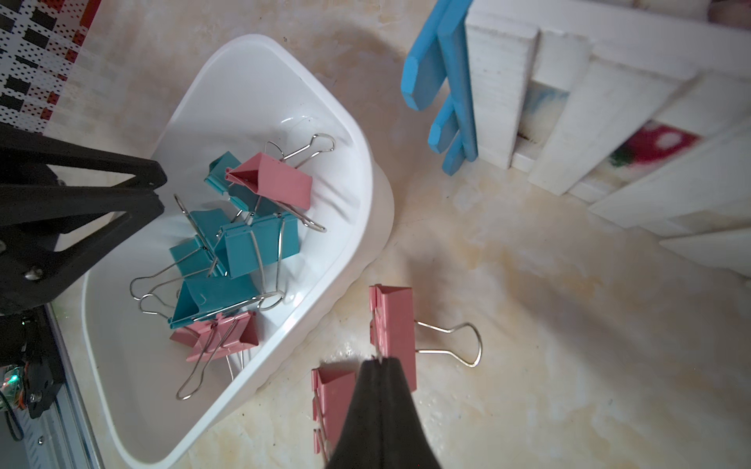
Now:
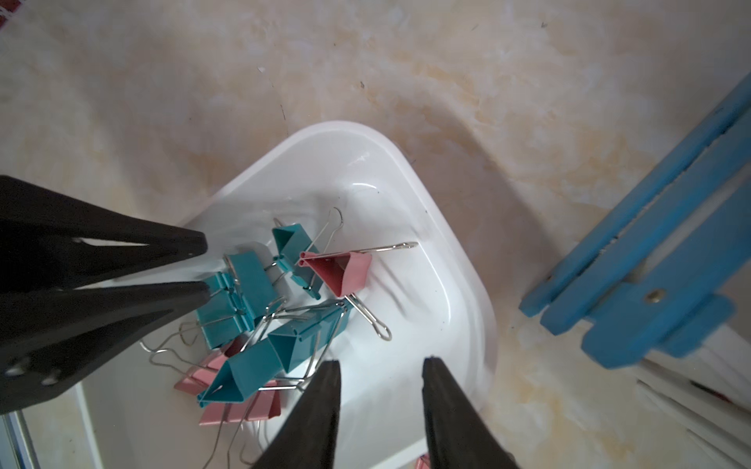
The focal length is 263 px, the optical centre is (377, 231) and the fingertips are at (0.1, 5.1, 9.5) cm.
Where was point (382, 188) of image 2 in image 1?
[310, 114]
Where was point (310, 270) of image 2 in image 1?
[244, 187]
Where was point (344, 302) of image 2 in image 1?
[282, 214]
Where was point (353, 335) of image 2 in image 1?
[307, 254]
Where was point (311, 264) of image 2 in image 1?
[239, 178]
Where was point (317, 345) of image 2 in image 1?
[260, 256]
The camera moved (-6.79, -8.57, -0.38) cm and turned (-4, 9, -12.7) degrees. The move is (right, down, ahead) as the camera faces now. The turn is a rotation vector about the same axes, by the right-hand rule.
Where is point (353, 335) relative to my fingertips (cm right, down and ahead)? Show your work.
Same point in image 1: (307, 254)
Lens distortion: small
With the camera's turn undone = (307, 254) rotated by (4, -9, 12.7) degrees = (259, 215)
Shift in y = 215 - 335 = -120 px
Pixels from centre = 215 - 231 = -16 px
Depth = (focal length * move down - pixels from centre * move ahead) / shift = (263 * (-8.57) - (-16) * (-0.38)) / (-120) = (-2253.91 - 6.08) / (-120) = -2259.99 / (-120) = 18.8 cm
Right of the camera: about -1.7 cm
Down from the camera: about 6.9 cm
From the fingertips = (right, down, depth) - fingertips = (-1.7, 6.9, 18.8) - (0.1, 5.1, 9.5) = (-1.8, 1.8, 9.3) cm
If I closed now, would that point be between the fingertips? no
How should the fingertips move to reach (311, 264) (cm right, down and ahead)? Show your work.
Same point in image 1: (239, 178)
Lens distortion: small
With the camera's turn undone = (239, 178) rotated by (4, -9, 12.7) degrees = (197, 114)
Shift in y = 114 - 264 = -150 px
Pixels from centre = 114 - 231 = -117 px
Depth = (focal length * move down - pixels from centre * move ahead) / shift = (263 * (-8.57) - (-117) * (-0.38)) / (-150) = (-2253.91 - 44.46) / (-150) = -2298.37 / (-150) = 15.3 cm
Right of the camera = (x - centre x) * depth / focal length = (311 - 377) * 15.3 / 263 = -3.8 cm
Down from the camera = (y - centre y) * depth / focal length = (264 - 231) * 15.3 / 263 = 1.9 cm
From the fingertips = (right, down, depth) - fingertips = (-3.8, 1.9, 15.3) - (0.1, 5.1, 9.5) = (-3.9, -3.2, 5.8) cm
If I closed now, would that point be between the fingertips? no
